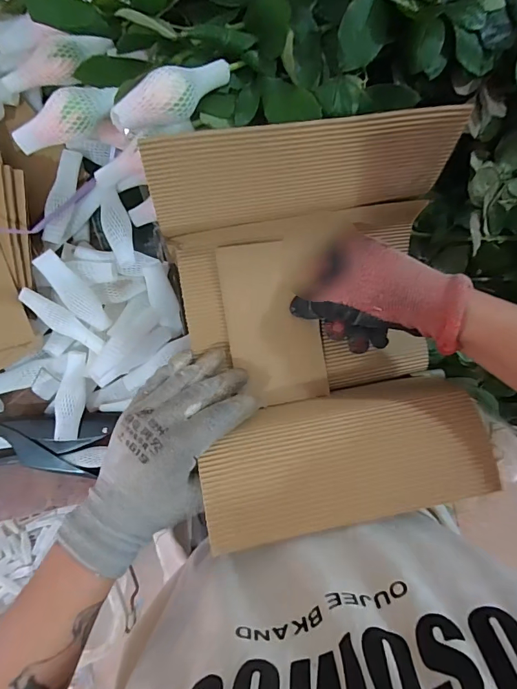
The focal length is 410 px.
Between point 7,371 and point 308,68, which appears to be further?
point 7,371

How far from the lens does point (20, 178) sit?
37.0 centimetres

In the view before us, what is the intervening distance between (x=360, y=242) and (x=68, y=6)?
256 millimetres

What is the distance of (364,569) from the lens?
0.241m

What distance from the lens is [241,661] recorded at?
0.198 metres

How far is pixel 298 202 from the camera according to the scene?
304 mm

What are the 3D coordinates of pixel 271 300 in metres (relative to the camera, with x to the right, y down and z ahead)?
(0.011, -0.037, 0.347)

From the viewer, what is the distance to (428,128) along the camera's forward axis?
267 millimetres

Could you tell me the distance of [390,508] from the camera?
287 mm

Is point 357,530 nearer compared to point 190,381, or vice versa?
point 357,530

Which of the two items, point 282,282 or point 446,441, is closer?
point 446,441

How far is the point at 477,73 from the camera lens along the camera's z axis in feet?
1.201

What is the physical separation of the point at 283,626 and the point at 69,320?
1.052ft

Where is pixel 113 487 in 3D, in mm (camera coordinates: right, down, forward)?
(-101, 99, 283)

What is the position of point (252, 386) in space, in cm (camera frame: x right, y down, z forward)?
(-0.5, 3.5, 33.8)

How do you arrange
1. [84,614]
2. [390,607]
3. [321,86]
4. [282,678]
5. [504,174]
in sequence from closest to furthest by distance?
1. [282,678]
2. [390,607]
3. [84,614]
4. [321,86]
5. [504,174]

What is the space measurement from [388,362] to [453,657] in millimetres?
227

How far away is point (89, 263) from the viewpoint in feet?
1.323

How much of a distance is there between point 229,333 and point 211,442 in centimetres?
9.6

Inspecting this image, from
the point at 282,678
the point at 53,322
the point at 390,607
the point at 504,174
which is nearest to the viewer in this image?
the point at 282,678

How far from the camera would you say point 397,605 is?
8.33 inches

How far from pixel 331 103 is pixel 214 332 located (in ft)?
0.656

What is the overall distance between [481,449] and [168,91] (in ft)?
1.062
